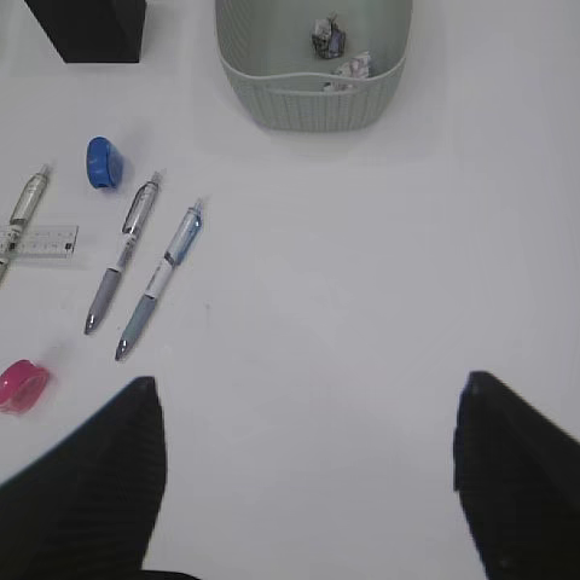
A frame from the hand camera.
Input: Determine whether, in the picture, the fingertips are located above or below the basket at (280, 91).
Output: below
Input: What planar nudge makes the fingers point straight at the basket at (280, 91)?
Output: 0.5 inches left, 0.2 inches up
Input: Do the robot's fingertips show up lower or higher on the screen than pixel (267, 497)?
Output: higher
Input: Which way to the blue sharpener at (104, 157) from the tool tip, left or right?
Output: left
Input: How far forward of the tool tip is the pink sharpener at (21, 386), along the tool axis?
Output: ~10.7 inches
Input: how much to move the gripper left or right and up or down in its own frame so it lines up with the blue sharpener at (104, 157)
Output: 6.3 inches left, 2.0 inches down
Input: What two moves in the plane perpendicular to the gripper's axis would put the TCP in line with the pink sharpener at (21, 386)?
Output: 8.1 inches left, 7.5 inches down
